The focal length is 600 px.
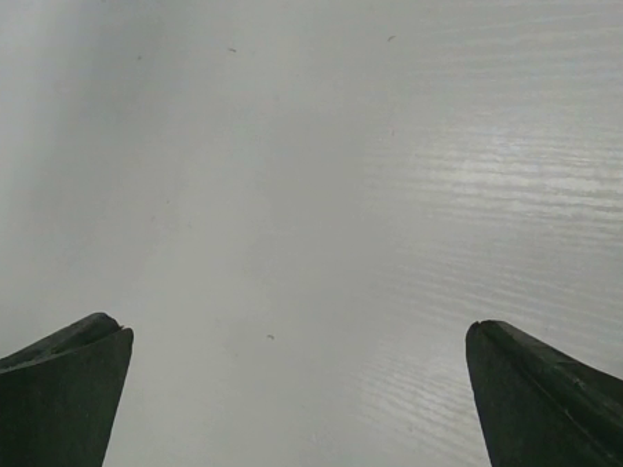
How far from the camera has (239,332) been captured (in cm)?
33.8

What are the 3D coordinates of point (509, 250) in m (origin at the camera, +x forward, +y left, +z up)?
(0.250, -0.083, -0.007)

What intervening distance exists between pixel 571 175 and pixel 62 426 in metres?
0.207

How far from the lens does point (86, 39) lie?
0.455 m

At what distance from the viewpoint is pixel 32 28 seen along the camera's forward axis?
506 millimetres

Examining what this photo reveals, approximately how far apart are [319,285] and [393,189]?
6.3 cm

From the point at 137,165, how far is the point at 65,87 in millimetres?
119

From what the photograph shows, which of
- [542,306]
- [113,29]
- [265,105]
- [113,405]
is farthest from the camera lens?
[113,29]

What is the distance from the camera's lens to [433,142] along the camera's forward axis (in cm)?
27.5

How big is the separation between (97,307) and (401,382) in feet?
0.802

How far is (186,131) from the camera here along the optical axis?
14.86 inches

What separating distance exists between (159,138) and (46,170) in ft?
0.459

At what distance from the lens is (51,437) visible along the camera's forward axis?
104mm

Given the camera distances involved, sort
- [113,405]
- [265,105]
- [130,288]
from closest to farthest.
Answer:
1. [113,405]
2. [265,105]
3. [130,288]

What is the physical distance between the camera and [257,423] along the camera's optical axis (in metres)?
0.324

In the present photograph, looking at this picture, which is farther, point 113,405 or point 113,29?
point 113,29

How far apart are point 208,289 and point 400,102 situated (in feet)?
0.515

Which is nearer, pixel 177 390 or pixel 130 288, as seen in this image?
pixel 177 390

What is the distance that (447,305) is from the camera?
0.264 m

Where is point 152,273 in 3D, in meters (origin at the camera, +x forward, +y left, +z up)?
(0.388, 0.104, -0.026)

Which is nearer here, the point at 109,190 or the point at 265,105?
the point at 265,105

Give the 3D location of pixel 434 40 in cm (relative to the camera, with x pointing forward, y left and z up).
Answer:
(28.0, -5.7, 9.0)

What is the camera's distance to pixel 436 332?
26.6 cm
